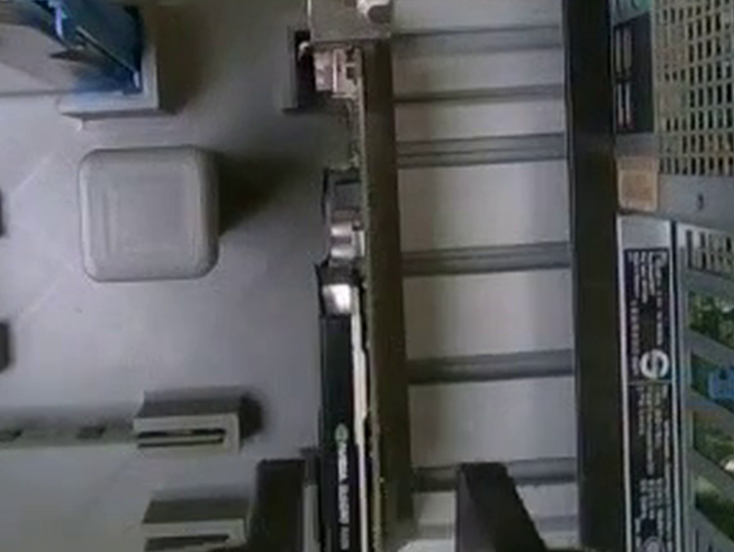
the surface at (x=470, y=78) distance from viewpoint (centimeters) ... 36
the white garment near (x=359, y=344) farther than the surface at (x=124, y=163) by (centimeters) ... Can't see any white garment
